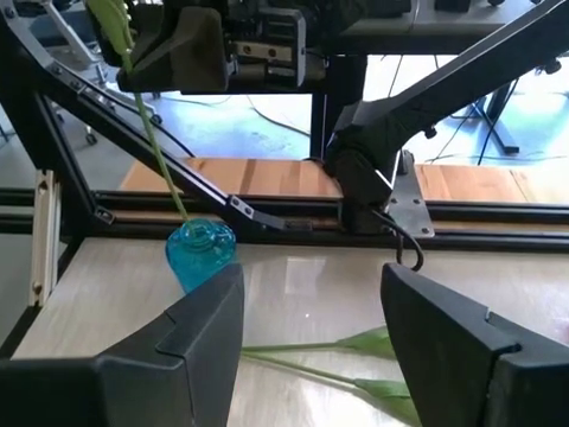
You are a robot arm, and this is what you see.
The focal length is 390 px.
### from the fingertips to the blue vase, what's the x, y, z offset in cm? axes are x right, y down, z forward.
(-9.3, 1.7, 26.5)

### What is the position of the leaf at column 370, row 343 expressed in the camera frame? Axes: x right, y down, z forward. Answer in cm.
(8.4, 12.8, 37.5)

